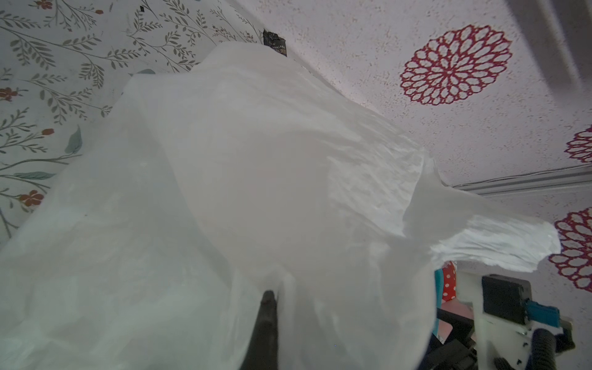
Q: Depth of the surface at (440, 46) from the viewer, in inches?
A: 15.4
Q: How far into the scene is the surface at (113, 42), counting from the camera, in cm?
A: 27.9
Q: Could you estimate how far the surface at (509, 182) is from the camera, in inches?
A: 25.5
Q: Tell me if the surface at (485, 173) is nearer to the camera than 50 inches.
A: yes
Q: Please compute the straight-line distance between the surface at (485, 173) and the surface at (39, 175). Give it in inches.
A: 38.9
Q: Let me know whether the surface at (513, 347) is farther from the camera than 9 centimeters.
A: yes
